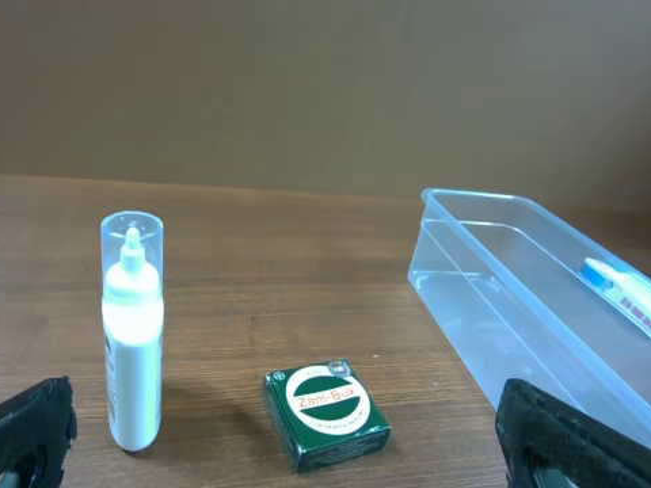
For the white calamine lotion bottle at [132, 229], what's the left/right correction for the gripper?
2.9 in to the left
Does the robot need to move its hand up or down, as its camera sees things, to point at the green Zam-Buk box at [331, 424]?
down
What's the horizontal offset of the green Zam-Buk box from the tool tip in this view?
1.1 in to the right
